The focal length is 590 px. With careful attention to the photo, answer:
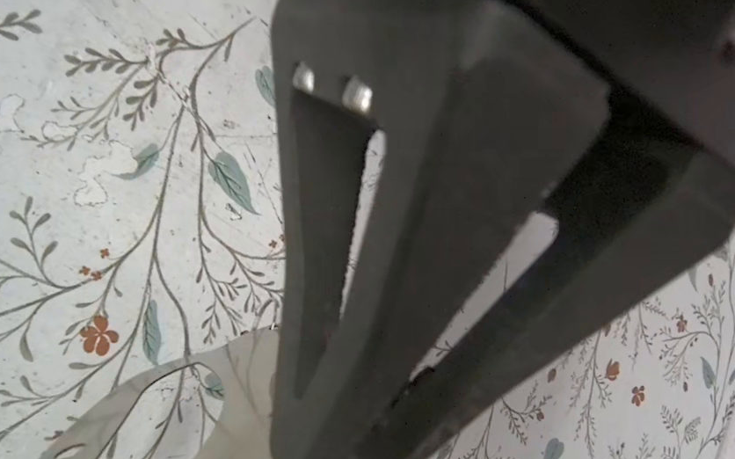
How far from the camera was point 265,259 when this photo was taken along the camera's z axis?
297 mm

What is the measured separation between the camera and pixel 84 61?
10.17 inches

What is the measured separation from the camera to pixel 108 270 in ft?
0.861

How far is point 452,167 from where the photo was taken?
2.63 inches

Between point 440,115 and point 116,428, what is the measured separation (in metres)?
0.253

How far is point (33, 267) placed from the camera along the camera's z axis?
249 millimetres

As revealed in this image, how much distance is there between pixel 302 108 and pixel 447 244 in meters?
0.044

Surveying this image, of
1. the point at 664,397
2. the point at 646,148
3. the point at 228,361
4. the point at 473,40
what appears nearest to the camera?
the point at 473,40

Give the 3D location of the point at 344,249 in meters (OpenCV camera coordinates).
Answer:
(-0.004, 0.004, 0.110)

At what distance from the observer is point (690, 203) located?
0.083 m

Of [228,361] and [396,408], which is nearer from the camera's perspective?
[396,408]

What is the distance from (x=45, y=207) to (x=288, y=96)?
18.9 centimetres

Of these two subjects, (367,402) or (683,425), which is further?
(683,425)

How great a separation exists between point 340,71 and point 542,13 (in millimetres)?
34

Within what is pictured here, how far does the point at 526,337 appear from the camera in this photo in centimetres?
9.1

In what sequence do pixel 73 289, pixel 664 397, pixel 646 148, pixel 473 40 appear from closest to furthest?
pixel 473 40
pixel 646 148
pixel 73 289
pixel 664 397

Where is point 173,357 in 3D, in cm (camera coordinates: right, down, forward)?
(-9.0, 5.7, 27.6)

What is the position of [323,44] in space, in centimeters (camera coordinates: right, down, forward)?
(-0.6, -2.5, 9.1)

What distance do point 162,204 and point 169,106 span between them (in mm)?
41

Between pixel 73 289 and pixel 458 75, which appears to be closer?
pixel 458 75

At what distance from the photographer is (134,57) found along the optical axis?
26.8 cm

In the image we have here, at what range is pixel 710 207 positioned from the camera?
85mm

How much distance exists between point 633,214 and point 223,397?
9.61 inches
